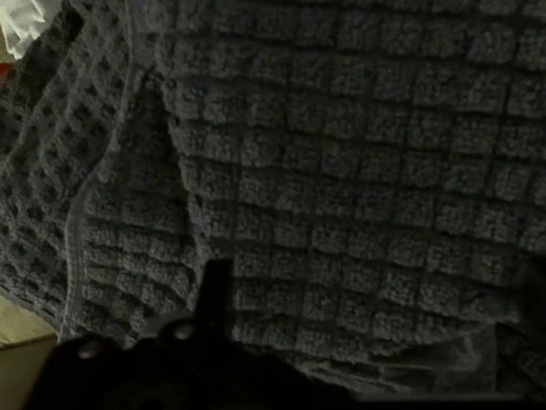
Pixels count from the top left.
[request] What's the 3D distance the spot at pixel (246,282) to the spot at pixel (64,188)?
1. 2.8 cm 2. 5.7 cm 3. 11.4 cm
[reply] 3
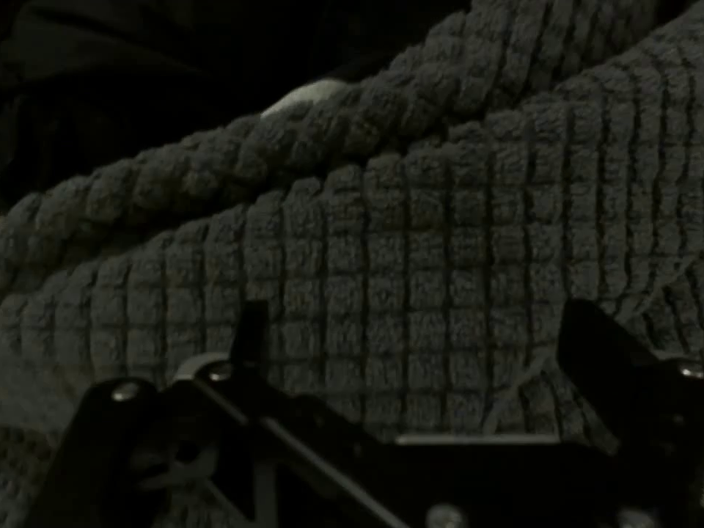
[request] What's the 3D distance the spot at pixel (462,325) to the spot at pixel (267,139)?
1. 13.8 cm 2. 8.5 cm
[reply] 2
